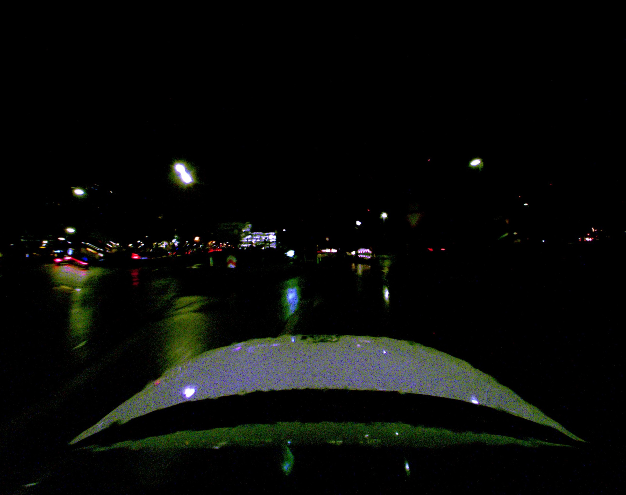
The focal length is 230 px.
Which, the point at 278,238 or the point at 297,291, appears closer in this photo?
the point at 297,291

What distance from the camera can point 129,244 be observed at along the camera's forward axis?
37.3 meters

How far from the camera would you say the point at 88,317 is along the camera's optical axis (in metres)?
5.41

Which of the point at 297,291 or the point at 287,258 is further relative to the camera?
the point at 287,258

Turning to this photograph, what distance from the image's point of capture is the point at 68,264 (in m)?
30.1

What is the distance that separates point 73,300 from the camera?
7.28 metres

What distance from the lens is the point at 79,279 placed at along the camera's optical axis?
33248 mm

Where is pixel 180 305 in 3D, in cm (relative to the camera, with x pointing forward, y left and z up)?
(648, 378, -161)

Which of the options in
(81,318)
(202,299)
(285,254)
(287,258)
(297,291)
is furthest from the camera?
(285,254)

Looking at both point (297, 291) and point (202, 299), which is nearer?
point (202, 299)

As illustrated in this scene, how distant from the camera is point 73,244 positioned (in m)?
33.0

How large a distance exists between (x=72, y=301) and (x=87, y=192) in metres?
37.8

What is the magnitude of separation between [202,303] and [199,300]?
308mm

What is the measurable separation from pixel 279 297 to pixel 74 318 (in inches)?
189

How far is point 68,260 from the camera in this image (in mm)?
30227

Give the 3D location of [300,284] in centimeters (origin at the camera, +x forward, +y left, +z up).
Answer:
(985, 73, -158)

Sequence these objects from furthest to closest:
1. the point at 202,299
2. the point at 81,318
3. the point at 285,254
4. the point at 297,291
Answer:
the point at 285,254 → the point at 297,291 → the point at 202,299 → the point at 81,318

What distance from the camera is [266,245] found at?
3366 cm

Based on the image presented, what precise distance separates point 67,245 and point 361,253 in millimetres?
40511

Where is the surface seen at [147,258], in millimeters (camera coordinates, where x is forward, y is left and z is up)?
(24589, 17788, -1295)

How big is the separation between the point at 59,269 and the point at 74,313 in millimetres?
35758

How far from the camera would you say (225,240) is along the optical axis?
1291cm

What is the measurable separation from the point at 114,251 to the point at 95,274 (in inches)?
157
